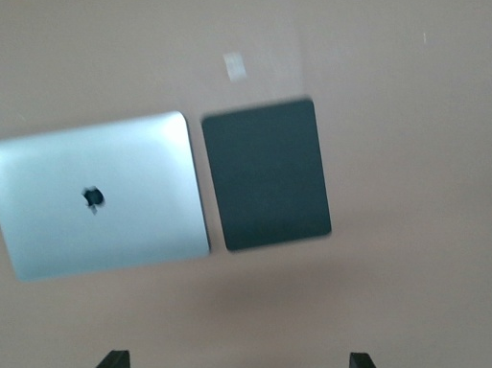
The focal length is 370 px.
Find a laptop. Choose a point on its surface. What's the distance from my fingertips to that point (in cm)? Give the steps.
Where the fingertips would meet: pixel (240, 361), depth ≈ 16.4 cm
Laptop: pixel (95, 197), depth ≈ 54.7 cm
Ahead = object depth − fingertip depth = 54.7 − 16.4 = 38.3 cm
Right of the fingertips ≈ -23.9 cm
Down from the fingertips ≈ -9.6 cm
Total distance = √(ahead² + right² + down²) = √(38.3² + (-23.9)² + (-9.6)²) = 46.2 cm
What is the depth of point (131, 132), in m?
0.530
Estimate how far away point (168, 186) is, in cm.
54.5
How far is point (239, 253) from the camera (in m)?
0.578
